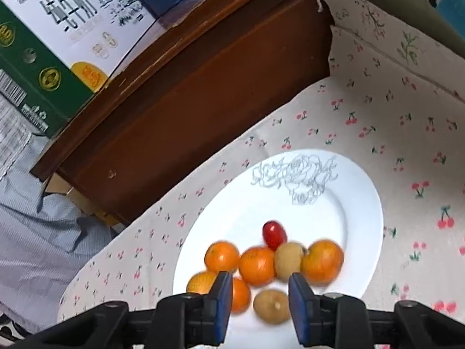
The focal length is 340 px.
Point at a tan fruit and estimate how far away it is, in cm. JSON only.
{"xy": [288, 256], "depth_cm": 24.7}
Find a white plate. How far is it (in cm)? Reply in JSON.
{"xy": [316, 194], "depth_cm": 29.6}
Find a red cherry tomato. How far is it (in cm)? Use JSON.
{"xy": [273, 231], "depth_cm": 27.6}
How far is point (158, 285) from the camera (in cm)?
36.0
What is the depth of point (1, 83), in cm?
33.6
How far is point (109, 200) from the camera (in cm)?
49.5
